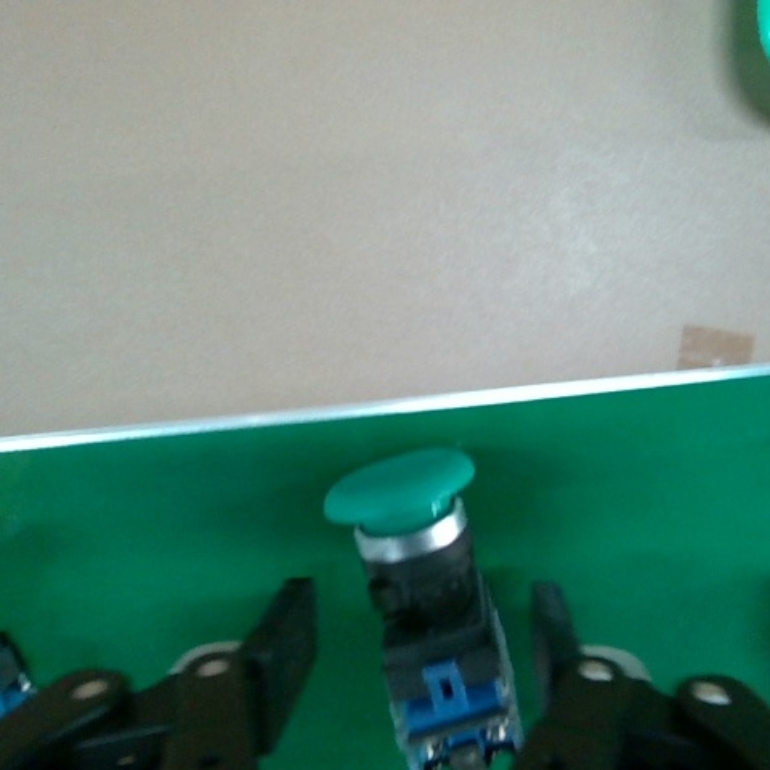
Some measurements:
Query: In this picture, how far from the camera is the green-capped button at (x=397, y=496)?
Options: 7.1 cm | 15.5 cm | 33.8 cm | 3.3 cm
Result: 15.5 cm
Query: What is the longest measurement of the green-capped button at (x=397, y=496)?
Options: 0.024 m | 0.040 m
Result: 0.040 m
